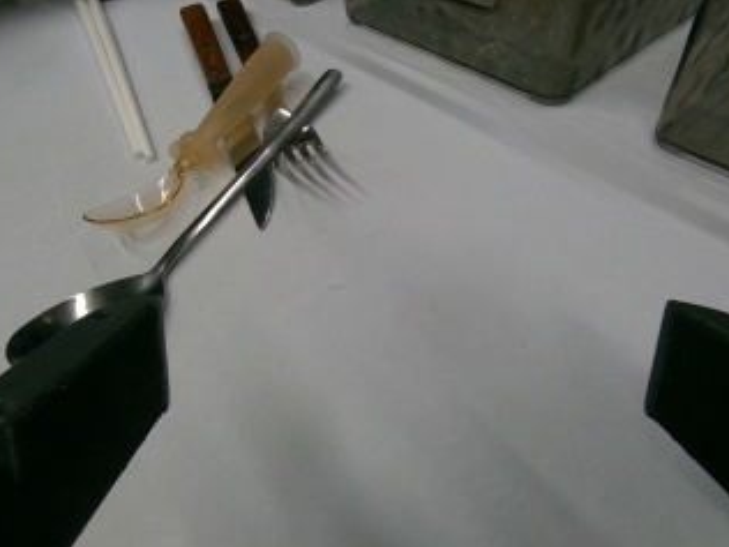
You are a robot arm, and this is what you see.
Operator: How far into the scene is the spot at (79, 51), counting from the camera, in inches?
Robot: 12.4
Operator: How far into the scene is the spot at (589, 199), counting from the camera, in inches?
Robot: 7.1
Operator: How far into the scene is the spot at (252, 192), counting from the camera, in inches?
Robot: 7.9
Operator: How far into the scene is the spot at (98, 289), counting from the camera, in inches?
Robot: 6.9
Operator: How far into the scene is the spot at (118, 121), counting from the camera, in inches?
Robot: 10.0
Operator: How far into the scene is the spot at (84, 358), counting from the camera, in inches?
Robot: 2.6
